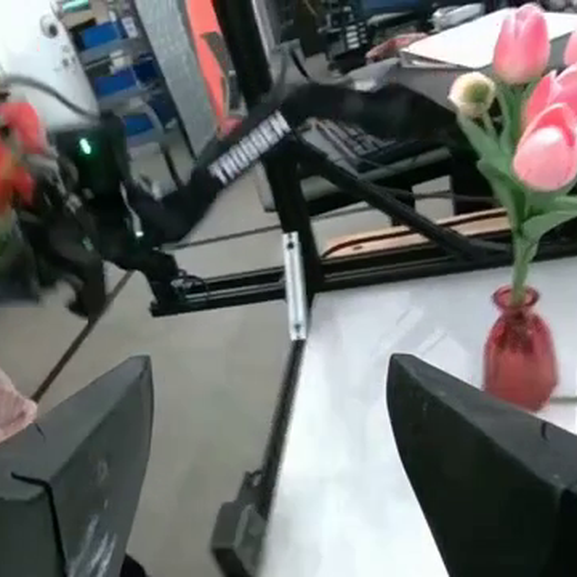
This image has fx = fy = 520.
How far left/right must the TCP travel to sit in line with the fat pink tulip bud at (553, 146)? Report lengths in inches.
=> 6.8in to the right
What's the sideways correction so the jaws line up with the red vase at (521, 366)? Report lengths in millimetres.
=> 245mm to the right
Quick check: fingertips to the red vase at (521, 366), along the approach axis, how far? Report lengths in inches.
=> 11.8in
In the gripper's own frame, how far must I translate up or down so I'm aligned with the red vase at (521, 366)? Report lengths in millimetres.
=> 162mm down
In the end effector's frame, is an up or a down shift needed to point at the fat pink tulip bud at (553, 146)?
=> up
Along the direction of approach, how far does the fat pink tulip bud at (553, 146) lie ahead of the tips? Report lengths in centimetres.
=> 20.2cm
